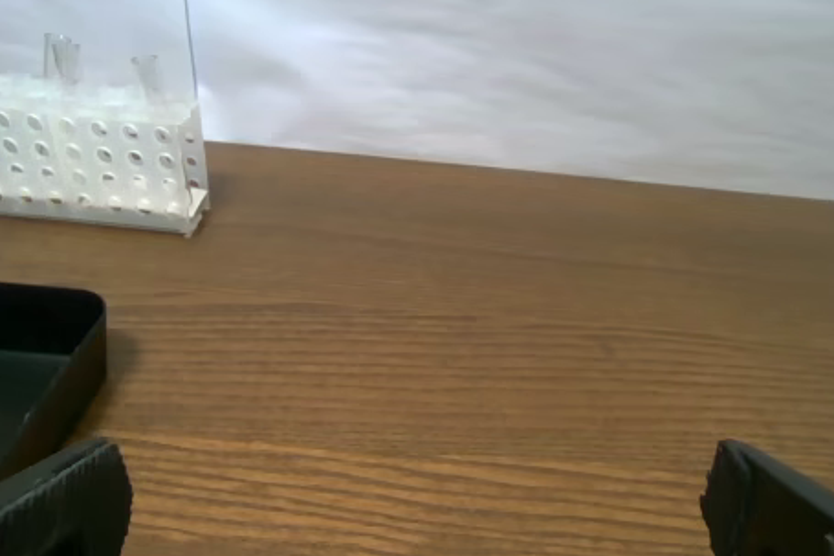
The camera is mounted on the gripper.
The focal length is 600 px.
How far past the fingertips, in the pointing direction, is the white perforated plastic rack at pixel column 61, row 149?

34.2 cm

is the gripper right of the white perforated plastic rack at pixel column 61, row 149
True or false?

true

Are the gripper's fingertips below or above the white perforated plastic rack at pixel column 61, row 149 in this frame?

below

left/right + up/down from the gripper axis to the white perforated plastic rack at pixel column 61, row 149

left by 25.7 cm; down by 3.8 cm

